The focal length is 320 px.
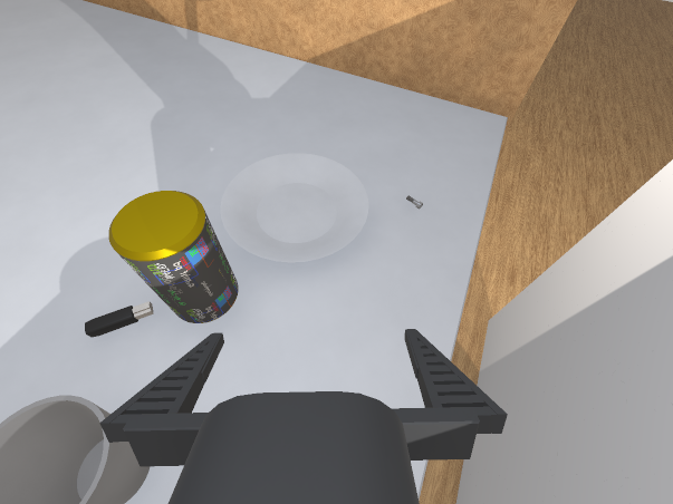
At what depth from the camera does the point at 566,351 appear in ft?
1.89

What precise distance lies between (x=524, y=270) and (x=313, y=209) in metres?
1.07

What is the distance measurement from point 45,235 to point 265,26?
1.730ft

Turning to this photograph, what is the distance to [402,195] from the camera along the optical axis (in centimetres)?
42.4

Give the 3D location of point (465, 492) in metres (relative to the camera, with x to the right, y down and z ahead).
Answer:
(0.309, 0.573, 0.747)

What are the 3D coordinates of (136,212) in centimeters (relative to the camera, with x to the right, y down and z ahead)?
(-14.6, -2.9, 23.4)

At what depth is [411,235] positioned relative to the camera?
386mm

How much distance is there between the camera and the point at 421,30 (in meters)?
0.51

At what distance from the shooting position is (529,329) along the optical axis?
2.446 ft

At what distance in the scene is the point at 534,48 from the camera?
0.47 m

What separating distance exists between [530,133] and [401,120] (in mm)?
1520

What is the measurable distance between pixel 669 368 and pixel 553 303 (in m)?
0.33

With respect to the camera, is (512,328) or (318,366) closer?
(318,366)

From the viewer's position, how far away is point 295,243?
36.8 centimetres

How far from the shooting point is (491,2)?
45.1cm

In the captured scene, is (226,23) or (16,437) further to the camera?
(226,23)
